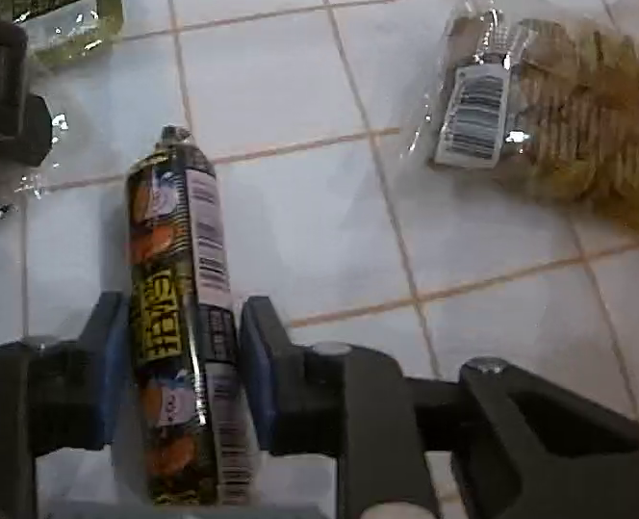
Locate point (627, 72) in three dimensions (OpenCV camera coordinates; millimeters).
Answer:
(89, -49, 188)

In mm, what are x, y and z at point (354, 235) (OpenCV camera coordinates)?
(9, -6, 182)

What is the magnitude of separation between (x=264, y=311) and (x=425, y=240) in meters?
0.07

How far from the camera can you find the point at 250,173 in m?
0.19

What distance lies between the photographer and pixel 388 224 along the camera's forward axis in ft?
0.60

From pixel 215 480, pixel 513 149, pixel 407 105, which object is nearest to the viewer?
pixel 215 480

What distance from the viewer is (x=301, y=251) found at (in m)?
0.18

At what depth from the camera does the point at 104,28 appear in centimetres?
19.9

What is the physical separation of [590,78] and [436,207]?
55 mm

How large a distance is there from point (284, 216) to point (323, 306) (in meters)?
0.03

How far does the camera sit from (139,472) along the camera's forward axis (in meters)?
0.15

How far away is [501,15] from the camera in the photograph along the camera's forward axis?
19.1 cm

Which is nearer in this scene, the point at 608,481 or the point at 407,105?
the point at 608,481

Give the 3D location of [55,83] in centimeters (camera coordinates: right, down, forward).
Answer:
(-7.6, -5.1, 19.7)

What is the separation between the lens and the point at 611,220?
0.608ft

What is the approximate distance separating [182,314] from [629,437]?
0.277 feet

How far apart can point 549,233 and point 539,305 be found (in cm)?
2.0

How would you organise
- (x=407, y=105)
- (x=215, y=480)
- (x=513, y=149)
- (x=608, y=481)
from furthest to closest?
1. (x=407, y=105)
2. (x=513, y=149)
3. (x=215, y=480)
4. (x=608, y=481)

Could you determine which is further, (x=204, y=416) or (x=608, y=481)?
(x=204, y=416)

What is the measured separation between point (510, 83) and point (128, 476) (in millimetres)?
130

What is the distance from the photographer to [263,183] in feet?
0.61

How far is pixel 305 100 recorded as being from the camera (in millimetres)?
198
